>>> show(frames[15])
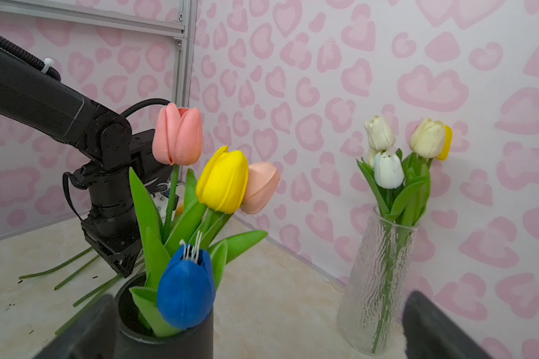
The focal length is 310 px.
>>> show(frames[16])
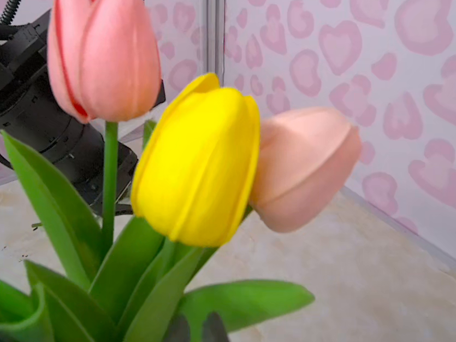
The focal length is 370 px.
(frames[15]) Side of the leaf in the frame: left.
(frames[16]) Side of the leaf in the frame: left.
